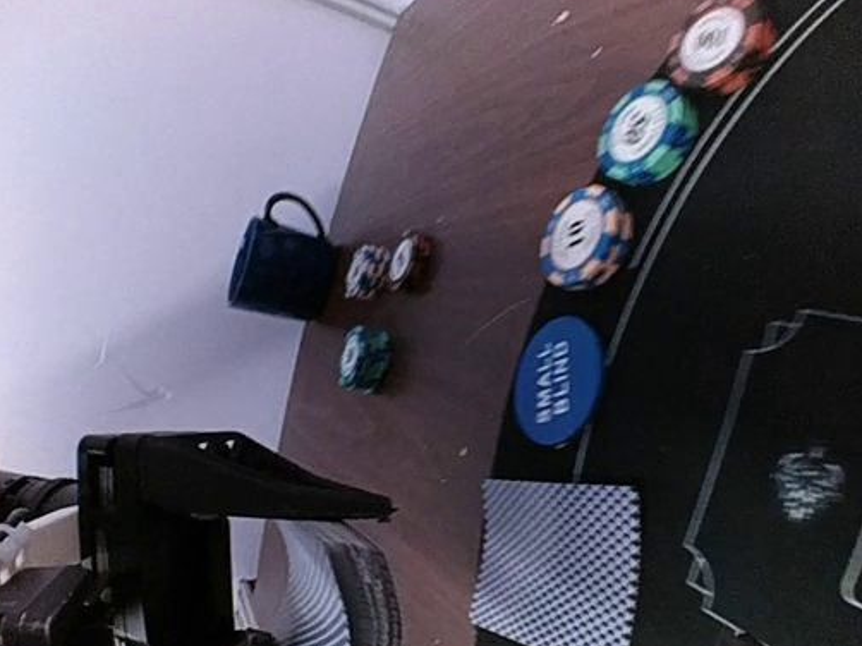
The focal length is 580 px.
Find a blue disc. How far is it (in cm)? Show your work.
Position in the image: (557, 390)
Edge pixels: (554, 446), (564, 316)
Apparent span = sqrt((564 - 554)^2 + (446 - 316)^2) = 130 px
True span ≈ 4.9 cm
Depth = focal length * true span / apparent span = 580 * 4.9 / 130 = 21.9 cm
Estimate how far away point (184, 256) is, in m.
0.57
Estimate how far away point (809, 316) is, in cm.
13.8
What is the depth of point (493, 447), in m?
0.25
